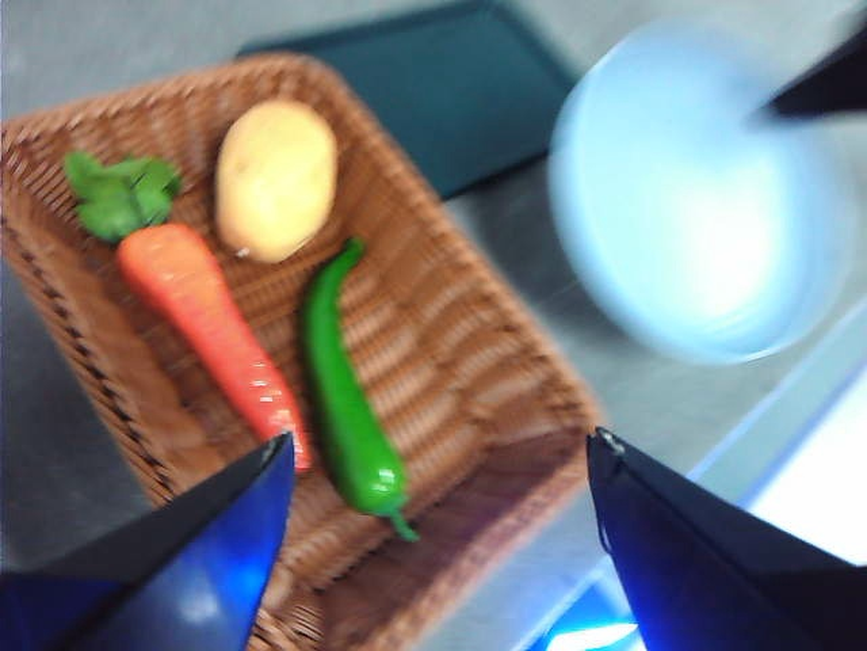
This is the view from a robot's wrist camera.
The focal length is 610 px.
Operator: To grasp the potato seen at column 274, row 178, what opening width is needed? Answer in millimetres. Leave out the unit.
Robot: 63
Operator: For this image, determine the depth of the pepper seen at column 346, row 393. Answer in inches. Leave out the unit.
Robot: 11.8
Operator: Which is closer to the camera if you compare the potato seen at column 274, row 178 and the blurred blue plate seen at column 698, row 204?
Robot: potato
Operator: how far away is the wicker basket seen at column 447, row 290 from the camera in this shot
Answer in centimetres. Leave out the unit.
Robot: 34.3
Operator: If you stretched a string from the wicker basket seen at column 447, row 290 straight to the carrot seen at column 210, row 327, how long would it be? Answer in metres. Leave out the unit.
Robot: 0.125
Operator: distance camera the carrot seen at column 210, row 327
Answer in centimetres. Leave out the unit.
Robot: 29.1
